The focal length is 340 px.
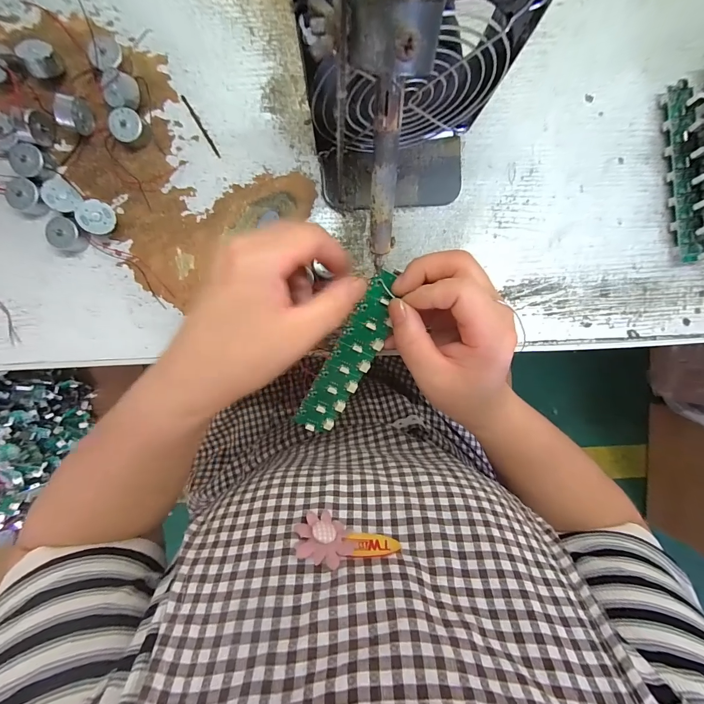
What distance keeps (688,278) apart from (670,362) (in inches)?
30.97

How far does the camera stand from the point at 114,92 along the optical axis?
24.4 centimetres

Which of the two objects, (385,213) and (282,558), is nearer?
(385,213)

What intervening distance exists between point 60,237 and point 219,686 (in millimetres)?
304

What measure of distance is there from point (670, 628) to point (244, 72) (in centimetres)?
47.5

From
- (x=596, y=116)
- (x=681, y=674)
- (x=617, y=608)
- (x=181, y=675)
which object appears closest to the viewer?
(x=181, y=675)

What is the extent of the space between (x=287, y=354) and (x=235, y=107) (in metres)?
0.22

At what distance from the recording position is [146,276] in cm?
27.2

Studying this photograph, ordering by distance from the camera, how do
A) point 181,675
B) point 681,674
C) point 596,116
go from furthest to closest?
point 596,116, point 681,674, point 181,675

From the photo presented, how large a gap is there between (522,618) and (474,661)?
0.04 m

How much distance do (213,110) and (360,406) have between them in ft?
1.07

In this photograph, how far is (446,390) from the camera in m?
0.21

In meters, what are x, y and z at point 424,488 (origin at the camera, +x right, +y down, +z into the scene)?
(0.053, 0.099, 0.246)

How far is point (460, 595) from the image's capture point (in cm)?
19.4

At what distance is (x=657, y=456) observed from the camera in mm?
925

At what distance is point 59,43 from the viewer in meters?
0.26

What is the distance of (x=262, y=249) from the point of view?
16.0cm

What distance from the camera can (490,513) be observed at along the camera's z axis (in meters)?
0.23

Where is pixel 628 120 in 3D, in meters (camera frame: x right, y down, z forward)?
(0.222, -0.186, 0.270)

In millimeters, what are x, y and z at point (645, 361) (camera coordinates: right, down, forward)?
(818, 27, 941)

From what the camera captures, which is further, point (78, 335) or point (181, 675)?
point (78, 335)

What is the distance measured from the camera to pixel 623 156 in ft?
0.90
